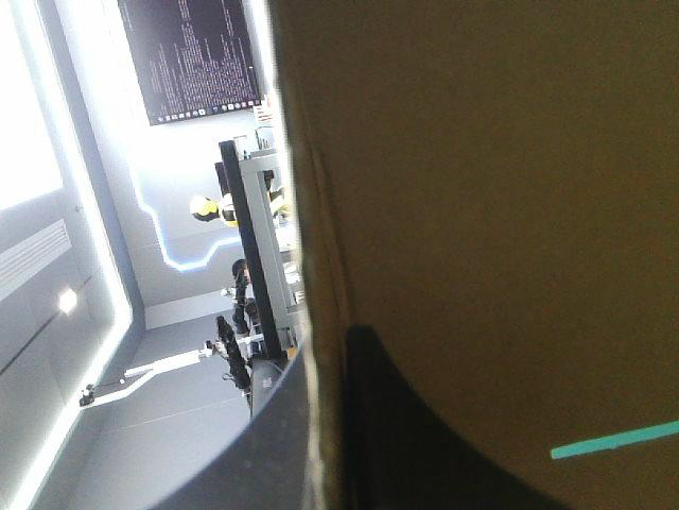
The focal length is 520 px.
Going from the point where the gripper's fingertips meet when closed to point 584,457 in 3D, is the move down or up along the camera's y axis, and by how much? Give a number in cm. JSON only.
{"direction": "down", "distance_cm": 3.5}

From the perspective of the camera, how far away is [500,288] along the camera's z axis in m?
0.155

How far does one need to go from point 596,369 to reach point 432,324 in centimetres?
5.0

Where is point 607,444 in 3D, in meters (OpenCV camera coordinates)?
(0.080, 0.063, 0.155)

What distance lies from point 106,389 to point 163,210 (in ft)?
8.053

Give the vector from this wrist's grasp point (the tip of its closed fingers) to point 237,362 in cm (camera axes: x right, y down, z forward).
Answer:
(-36.4, 46.4, 182.3)

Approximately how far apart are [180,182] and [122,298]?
40.05 inches

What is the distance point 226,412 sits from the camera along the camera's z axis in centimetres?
355.7

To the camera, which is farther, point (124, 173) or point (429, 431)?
point (124, 173)

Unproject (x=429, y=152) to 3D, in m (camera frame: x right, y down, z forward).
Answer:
(0.028, -0.022, 0.154)

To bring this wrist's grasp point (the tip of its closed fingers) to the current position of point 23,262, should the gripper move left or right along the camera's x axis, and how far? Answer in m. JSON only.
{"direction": "left", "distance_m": 1.880}

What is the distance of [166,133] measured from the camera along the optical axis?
4.031m

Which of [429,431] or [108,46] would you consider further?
[108,46]

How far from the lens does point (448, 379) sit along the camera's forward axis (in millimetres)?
155

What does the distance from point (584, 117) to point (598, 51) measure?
0.020 metres

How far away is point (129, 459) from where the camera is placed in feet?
10.789

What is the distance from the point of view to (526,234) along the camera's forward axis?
156mm

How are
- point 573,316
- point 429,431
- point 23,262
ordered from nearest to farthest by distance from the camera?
point 429,431 < point 573,316 < point 23,262

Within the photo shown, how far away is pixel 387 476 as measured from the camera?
0.211 ft

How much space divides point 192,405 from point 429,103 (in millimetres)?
3861

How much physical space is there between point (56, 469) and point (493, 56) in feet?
11.949

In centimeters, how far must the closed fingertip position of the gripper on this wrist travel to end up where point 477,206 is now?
6.6

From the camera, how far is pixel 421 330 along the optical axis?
154 millimetres

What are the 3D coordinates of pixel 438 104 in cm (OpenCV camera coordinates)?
(3.0, -3.6, 15.4)

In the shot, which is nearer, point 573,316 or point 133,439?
point 573,316

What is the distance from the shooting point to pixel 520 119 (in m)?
0.155

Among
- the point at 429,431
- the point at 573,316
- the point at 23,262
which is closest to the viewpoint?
the point at 429,431
